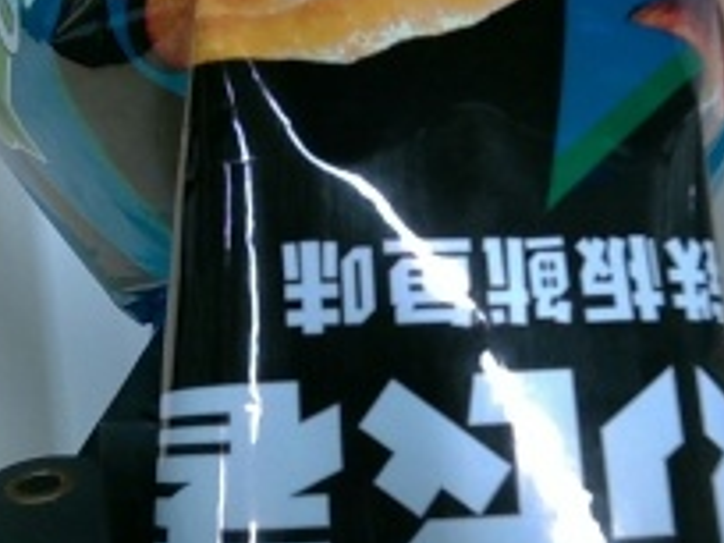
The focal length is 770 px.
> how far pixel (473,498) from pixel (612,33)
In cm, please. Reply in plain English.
Around 4.4 centimeters, point to point.
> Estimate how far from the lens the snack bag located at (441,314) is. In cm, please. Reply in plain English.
6.6 centimeters or so.
